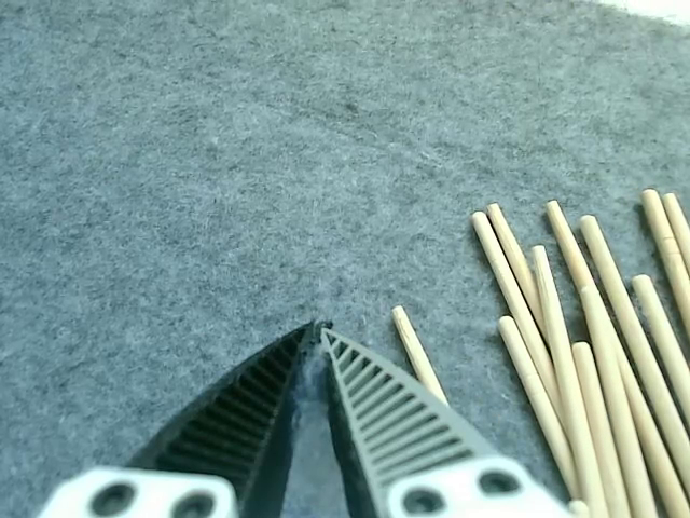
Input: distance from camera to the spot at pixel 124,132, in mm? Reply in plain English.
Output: The spot at pixel 124,132 lies at roughly 216 mm from the camera.
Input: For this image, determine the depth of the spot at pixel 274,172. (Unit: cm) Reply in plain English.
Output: The range from the camera to the spot at pixel 274,172 is 20.0 cm.
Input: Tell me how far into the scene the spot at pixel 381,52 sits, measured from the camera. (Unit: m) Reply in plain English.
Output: The range from the camera to the spot at pixel 381,52 is 0.222 m.
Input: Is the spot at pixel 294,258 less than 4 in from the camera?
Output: No
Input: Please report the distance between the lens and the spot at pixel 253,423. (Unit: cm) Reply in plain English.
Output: Along the camera's viewing axis, the spot at pixel 253,423 is 9.5 cm out.
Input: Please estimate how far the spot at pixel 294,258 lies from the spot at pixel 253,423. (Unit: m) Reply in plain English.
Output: A string stretched from the spot at pixel 294,258 to the spot at pixel 253,423 would measure 0.094 m.
